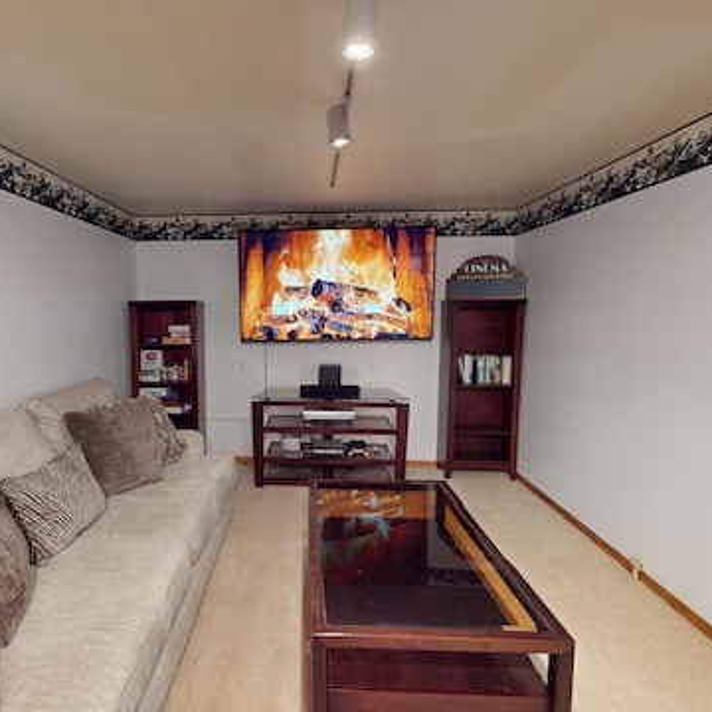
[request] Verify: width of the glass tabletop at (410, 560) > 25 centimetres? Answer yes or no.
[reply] yes
